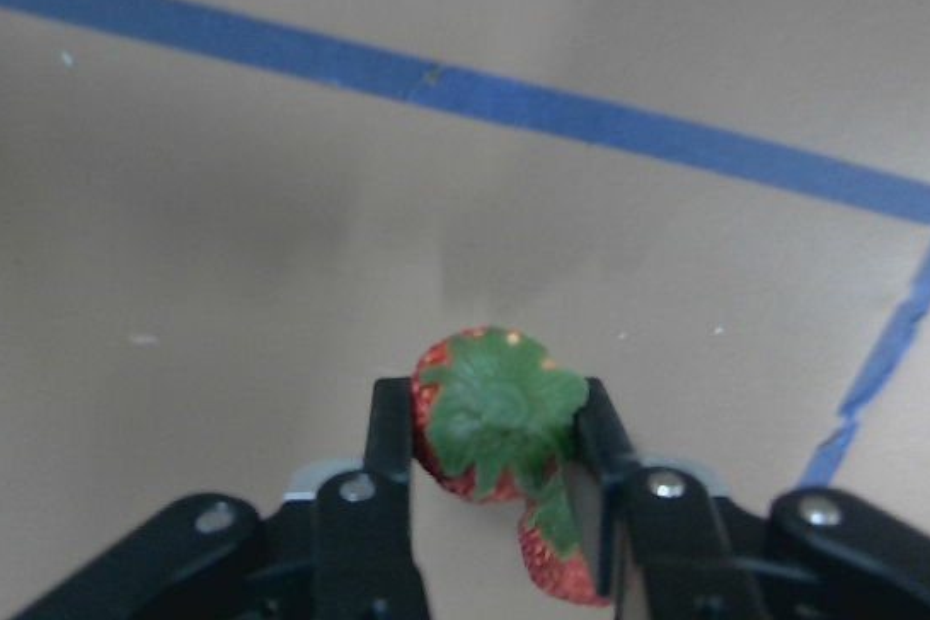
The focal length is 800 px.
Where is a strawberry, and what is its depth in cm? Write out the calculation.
Pixel: (493, 402)
Edges: (468, 499), (514, 332)
Size in the image = √((514 − 468)² + (499 − 332)²) = 173 px
Actual size ≈ 3.3 cm
Distance from the camera = focal length × actual size / size in the image = 800 × 3.3 / 173 = 15.3 cm
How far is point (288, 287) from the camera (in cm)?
18.5
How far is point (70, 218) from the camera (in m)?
0.172
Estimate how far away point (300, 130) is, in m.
0.170
